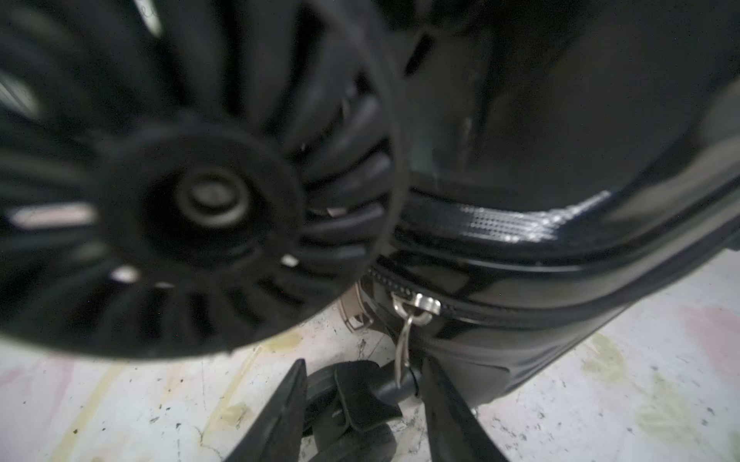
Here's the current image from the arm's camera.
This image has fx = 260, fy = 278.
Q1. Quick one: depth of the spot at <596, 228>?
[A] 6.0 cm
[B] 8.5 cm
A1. A

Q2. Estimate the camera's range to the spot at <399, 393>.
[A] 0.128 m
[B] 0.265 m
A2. A

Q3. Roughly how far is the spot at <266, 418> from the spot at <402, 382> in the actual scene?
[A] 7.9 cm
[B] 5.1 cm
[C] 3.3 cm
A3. A

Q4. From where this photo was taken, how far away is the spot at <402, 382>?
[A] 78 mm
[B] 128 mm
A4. B

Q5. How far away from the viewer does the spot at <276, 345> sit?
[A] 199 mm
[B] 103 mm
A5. A

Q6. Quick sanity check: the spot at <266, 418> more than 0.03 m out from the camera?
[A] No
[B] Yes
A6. B

